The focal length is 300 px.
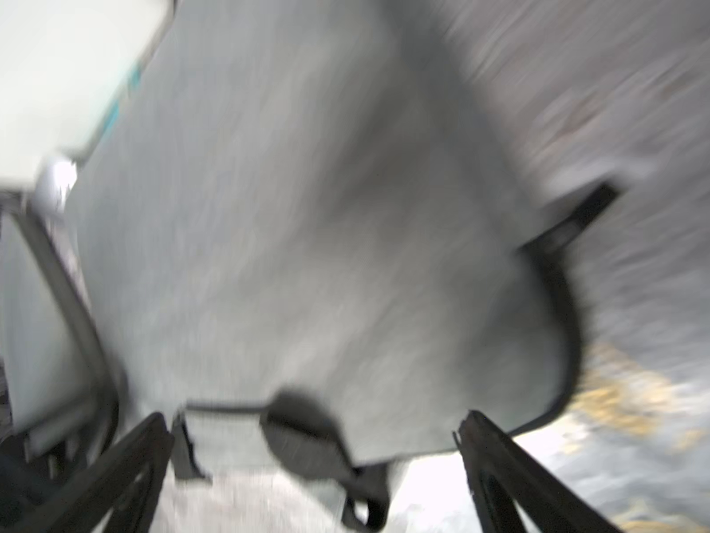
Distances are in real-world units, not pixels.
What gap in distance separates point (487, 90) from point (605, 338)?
11.3 centimetres

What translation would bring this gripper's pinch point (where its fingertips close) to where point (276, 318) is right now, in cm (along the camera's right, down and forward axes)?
(-3.7, -2.2, 7.8)

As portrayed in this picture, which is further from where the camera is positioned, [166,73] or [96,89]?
[96,89]

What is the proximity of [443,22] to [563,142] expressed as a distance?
0.078 metres

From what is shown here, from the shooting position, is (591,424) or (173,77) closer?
(591,424)

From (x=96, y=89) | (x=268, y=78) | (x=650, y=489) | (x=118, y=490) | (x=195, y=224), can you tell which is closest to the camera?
(x=118, y=490)

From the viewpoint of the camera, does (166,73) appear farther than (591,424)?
Yes

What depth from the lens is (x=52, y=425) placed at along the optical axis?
0.224 meters

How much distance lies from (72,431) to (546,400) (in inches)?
13.57

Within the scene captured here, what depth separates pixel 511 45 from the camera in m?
0.141

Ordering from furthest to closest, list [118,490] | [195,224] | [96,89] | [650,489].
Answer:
[96,89] → [195,224] → [650,489] → [118,490]

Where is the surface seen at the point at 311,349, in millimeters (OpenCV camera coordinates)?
(-25, 43, 166)

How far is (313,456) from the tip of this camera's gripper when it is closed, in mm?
97

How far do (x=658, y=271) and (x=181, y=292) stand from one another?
259mm

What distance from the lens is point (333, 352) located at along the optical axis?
163 mm

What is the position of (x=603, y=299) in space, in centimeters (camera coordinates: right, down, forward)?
(10.1, 1.3, 13.5)

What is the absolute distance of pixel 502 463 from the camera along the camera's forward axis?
0.265 feet

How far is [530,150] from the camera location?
142mm

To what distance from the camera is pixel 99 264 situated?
0.917ft

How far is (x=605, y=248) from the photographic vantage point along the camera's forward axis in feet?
0.439

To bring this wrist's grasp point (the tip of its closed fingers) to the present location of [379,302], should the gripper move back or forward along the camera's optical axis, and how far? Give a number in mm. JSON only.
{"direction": "forward", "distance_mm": 60}

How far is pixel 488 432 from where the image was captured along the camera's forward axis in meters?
0.088

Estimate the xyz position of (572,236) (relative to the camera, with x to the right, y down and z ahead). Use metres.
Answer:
(0.091, -0.012, 0.138)

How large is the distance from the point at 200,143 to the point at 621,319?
0.241 meters

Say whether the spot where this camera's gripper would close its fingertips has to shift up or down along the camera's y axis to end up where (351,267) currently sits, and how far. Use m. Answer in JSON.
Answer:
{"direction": "up", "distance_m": 0.049}

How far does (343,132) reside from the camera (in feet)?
0.520
